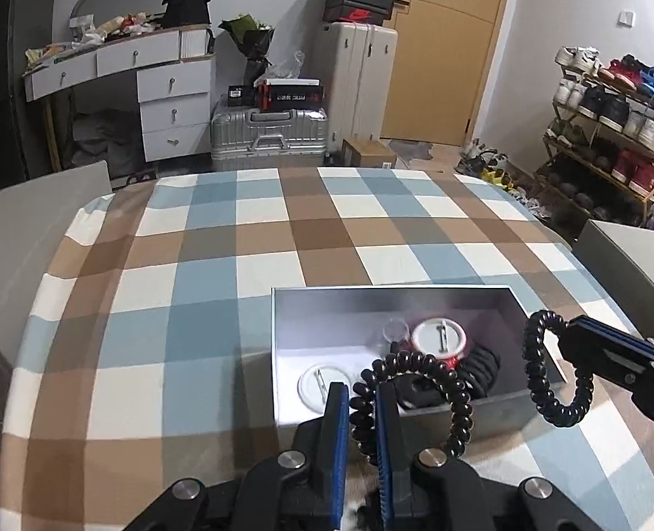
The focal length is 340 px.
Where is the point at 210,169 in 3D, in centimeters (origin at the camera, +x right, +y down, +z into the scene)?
(-56.5, -47.1, 154.2)

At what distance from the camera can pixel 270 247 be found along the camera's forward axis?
1.184 ft

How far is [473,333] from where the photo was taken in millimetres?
265

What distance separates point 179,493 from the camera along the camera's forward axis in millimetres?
61

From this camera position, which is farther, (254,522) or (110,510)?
(110,510)

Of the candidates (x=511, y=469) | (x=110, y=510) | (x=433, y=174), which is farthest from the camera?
(x=433, y=174)

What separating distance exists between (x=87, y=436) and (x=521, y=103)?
2.462m

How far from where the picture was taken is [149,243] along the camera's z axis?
1.164ft

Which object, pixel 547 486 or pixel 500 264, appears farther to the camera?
pixel 500 264

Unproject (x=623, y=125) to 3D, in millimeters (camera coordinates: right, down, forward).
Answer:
(1187, -649, 927)

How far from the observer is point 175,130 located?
1392 millimetres

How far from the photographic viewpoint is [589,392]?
0.108 meters

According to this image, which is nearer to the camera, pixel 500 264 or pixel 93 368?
pixel 93 368

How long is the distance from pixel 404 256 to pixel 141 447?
311 mm

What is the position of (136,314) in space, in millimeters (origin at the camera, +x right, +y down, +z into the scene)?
(-173, 38, 272)

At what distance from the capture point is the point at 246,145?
4.261ft

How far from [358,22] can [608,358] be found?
1.660 meters

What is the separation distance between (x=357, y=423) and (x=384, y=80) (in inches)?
64.67

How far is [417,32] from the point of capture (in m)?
1.716

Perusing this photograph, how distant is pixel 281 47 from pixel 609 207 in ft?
6.090

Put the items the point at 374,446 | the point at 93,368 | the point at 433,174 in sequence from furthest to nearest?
1. the point at 433,174
2. the point at 93,368
3. the point at 374,446

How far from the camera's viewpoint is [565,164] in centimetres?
138.3

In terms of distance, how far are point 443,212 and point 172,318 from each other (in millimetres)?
374
